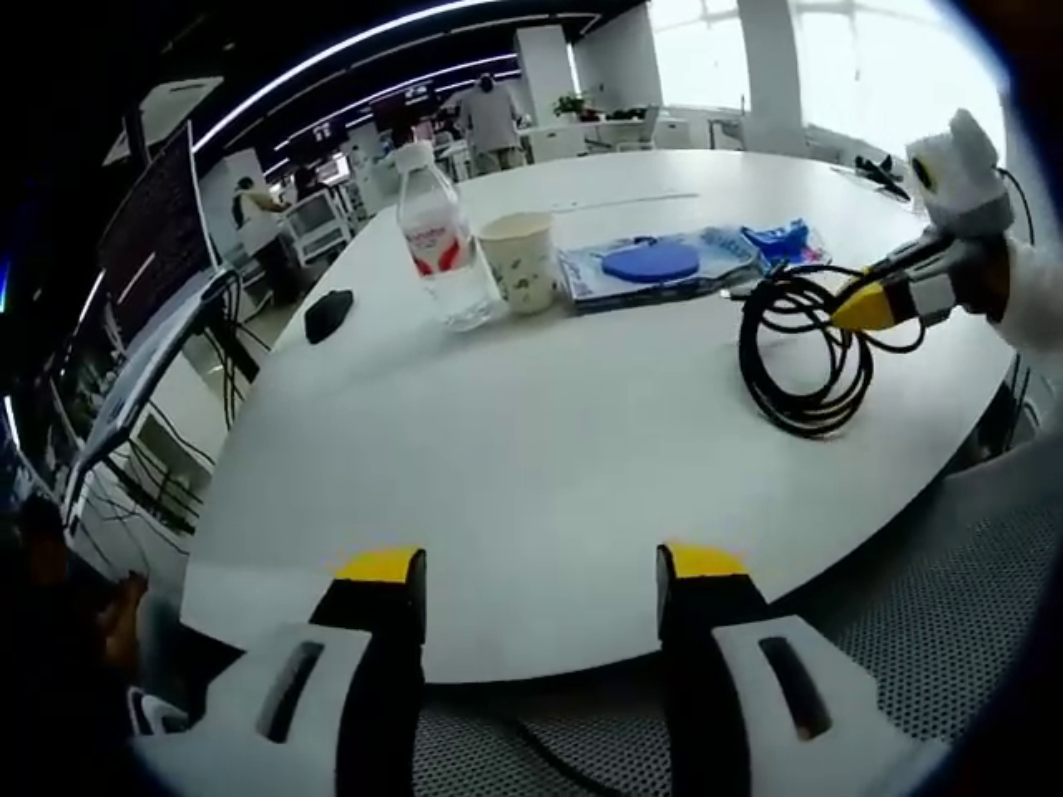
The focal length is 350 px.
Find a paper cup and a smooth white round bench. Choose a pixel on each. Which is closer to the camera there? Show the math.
Paper cup: pixel (520, 261), depth ≈ 27.0 cm
Smooth white round bench: pixel (548, 432), depth ≈ 22.0 cm
Comparison: 22.0 < 27.0
Answer: smooth white round bench
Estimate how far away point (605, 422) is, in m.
0.216
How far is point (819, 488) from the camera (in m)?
0.151
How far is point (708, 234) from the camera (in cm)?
34.6
